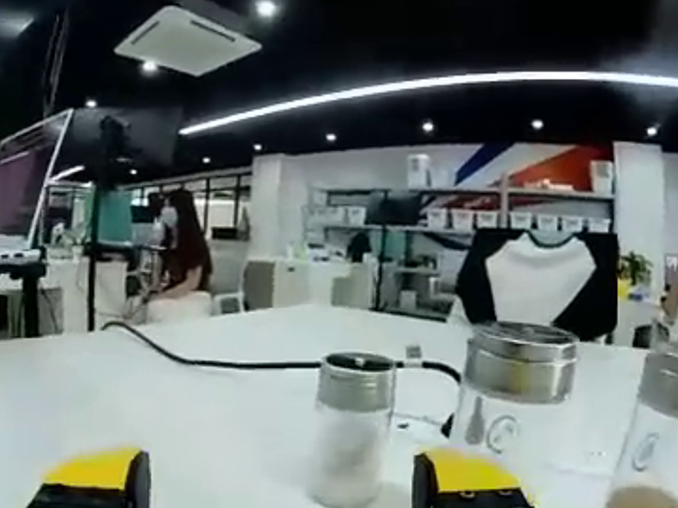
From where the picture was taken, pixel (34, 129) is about 558mm away.
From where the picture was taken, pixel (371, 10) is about 2868mm away.
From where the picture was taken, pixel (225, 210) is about 5527mm away.
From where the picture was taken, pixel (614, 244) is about 796mm away.
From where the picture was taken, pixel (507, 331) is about 168mm away.
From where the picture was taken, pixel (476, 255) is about 1086mm away.
